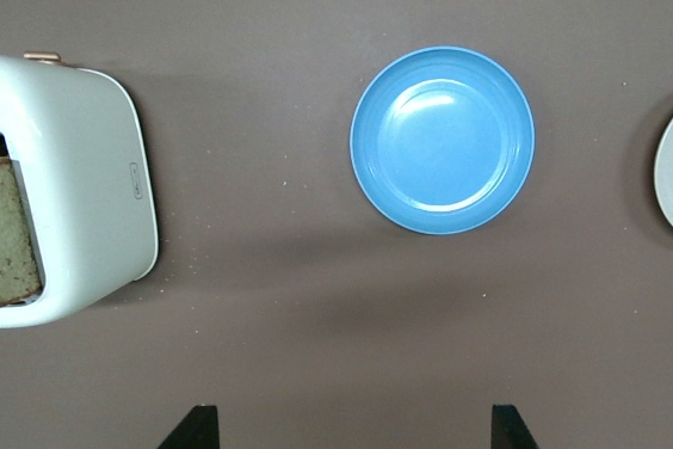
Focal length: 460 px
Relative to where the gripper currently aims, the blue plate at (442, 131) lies 2.8 inches to the right and 5.9 inches up.
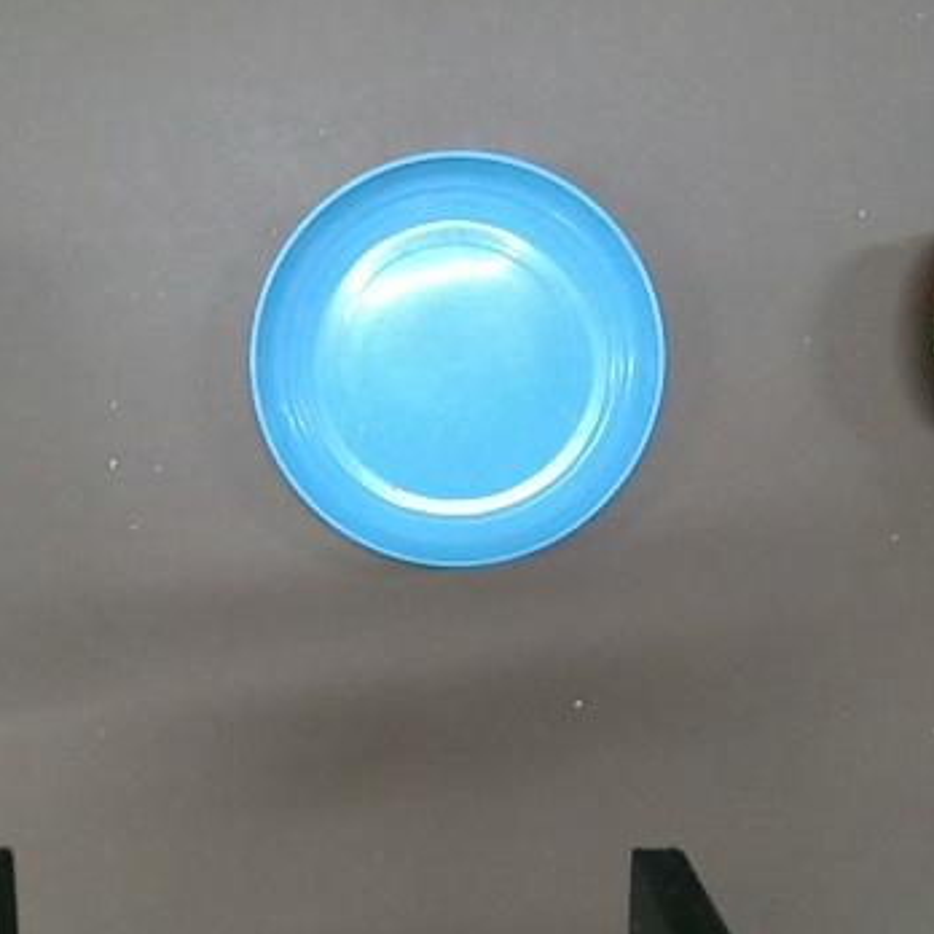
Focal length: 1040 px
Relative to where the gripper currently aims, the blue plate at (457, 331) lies 1.6 inches to the right and 4.0 inches up.
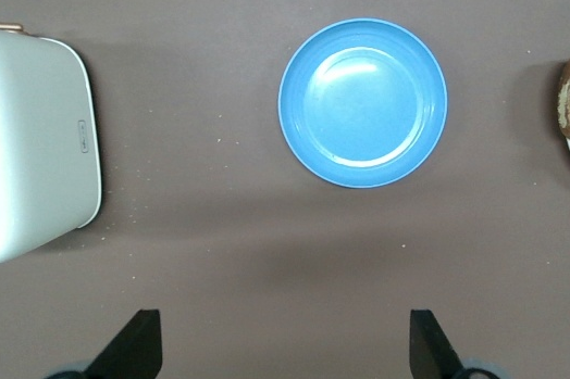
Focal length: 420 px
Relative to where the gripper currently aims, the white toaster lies 10.0 inches to the left and 1.7 inches up.
